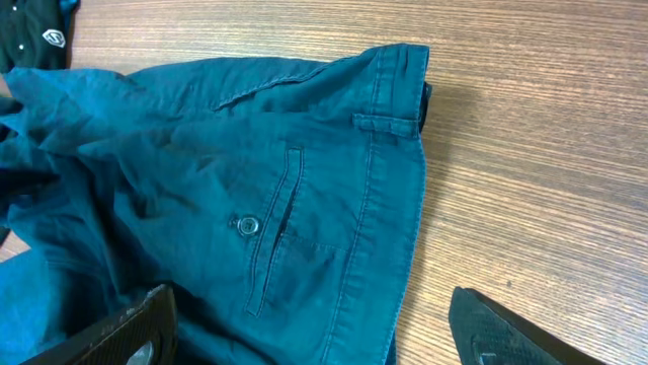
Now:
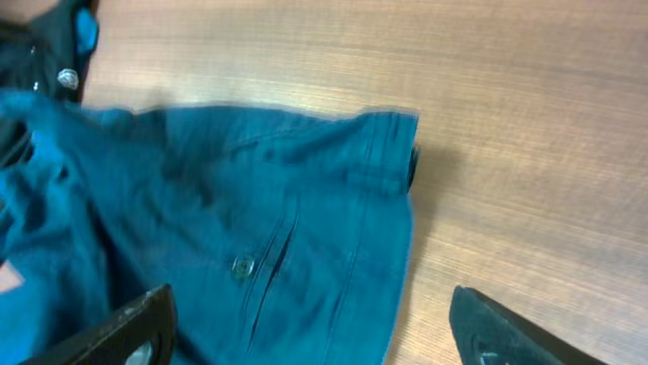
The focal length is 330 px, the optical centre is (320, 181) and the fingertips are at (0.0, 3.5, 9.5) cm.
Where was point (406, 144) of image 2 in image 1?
[417, 78]
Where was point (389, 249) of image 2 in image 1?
[401, 196]
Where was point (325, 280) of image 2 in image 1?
[335, 232]
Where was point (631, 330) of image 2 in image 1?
out of view
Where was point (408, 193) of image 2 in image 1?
[419, 134]
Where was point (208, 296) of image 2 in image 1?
[214, 258]
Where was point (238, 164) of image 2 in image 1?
[235, 119]
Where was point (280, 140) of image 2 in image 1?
[280, 87]
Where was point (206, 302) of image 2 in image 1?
[213, 264]
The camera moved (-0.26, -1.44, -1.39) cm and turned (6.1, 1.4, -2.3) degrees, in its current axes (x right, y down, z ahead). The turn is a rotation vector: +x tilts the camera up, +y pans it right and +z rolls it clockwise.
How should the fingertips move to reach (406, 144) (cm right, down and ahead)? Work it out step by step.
Match in image 1: (417, 78)
Lens distortion: small
With the camera's turn undone = (417, 78) rotated by (-6.1, -1.4, 2.3) degrees = (409, 120)
Shift in y = 120 − 144 = -24 px
Pixels from centre = 120 − 181 = -61 px
Depth = (focal length × move down − pixels from centre × move ahead) / shift = (330 × (-1.44) − (-61) × (-1.39)) / (-24) = (-475.2 − 84.79) / (-24) = -559.99 / (-24) = 23.3 cm
Right of the camera = (x − centre x) × depth / focal length = (406 − 320) × 23.3 / 330 = 6.1 cm
Down from the camera = (y − centre y) × depth / focal length = (144 − 181) × 23.3 / 330 = -2.6 cm
From the fingertips = (right, down, depth) − fingertips = (6.1, -2.6, 23.3) − (0.0, 3.5, 9.5) = (6.1, -6.1, 13.8) cm
Is that point where the fingertips would close? no
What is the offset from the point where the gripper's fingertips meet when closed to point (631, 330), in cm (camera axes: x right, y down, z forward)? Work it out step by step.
Match in image 1: out of view, so can't triangulate
Estimated depth ≈ 18.9 cm
Right of the camera ≈ 18.0 cm
Down from the camera ≈ 8.6 cm
From the fingertips = (right, down, depth) − fingertips = (18.0, 8.6, 18.9) − (0.0, 3.5, 9.5) = (18.0, 5.1, 9.4) cm
Is that point where the fingertips would close? no
